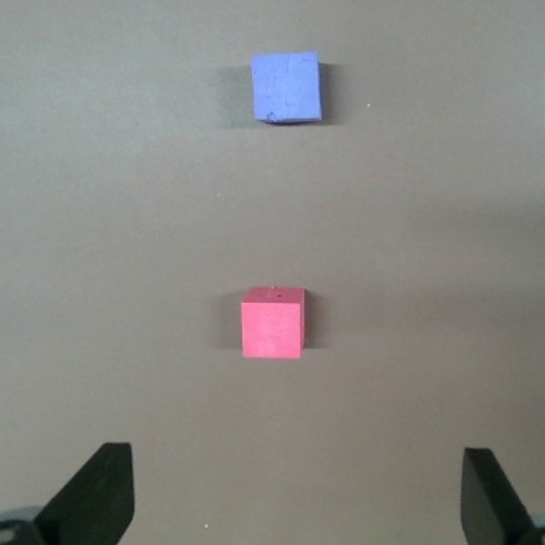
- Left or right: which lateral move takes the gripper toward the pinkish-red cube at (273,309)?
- Left.
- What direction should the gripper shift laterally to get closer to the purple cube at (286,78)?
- Left.
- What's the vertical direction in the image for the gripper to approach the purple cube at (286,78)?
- Up.
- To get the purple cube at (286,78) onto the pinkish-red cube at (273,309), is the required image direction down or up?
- Down.
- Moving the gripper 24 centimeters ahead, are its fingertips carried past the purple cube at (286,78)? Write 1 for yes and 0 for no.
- 0
